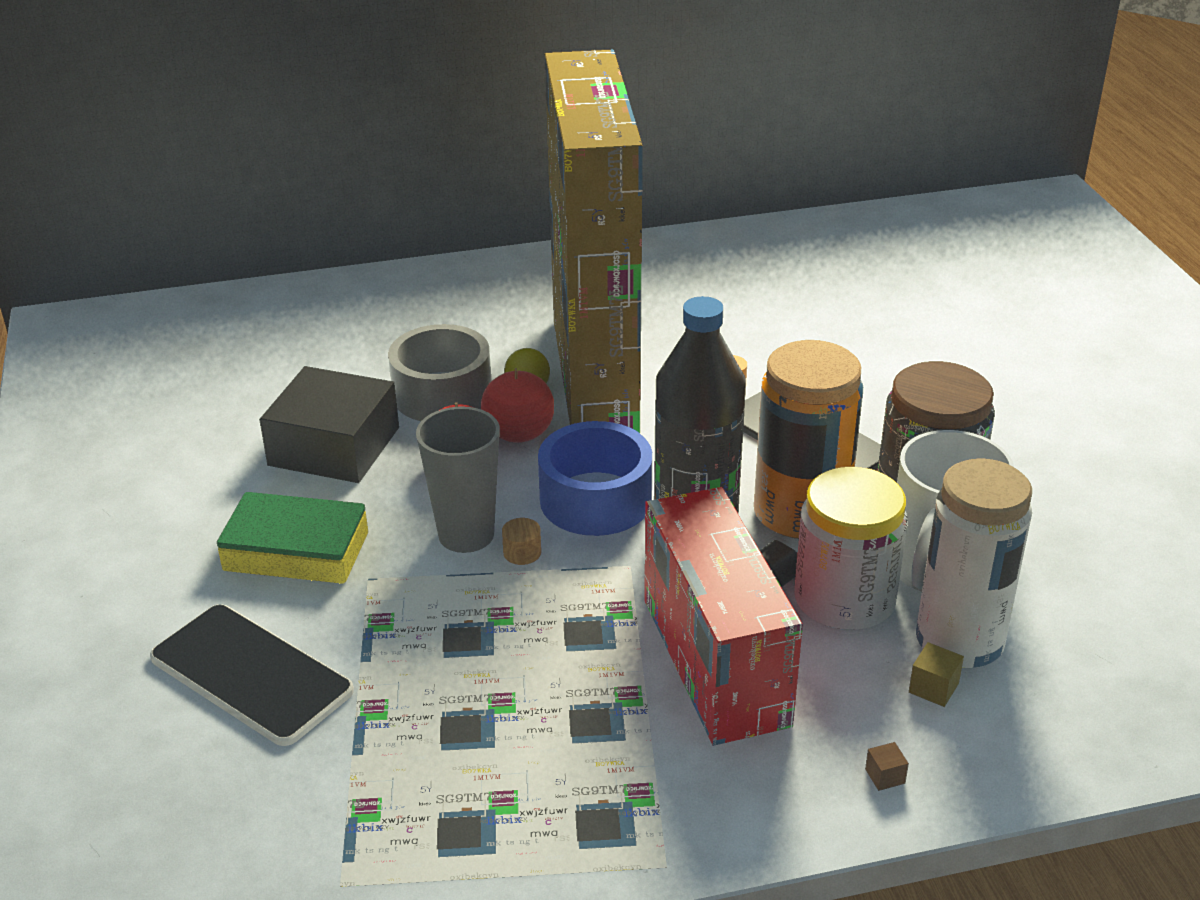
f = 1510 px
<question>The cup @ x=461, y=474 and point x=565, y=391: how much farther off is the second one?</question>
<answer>22.8 cm</answer>
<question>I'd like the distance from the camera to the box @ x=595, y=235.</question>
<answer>123.3 cm</answer>
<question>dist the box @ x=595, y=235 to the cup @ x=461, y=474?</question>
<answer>22.9 cm</answer>
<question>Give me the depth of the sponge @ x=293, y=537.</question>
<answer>119.8 cm</answer>
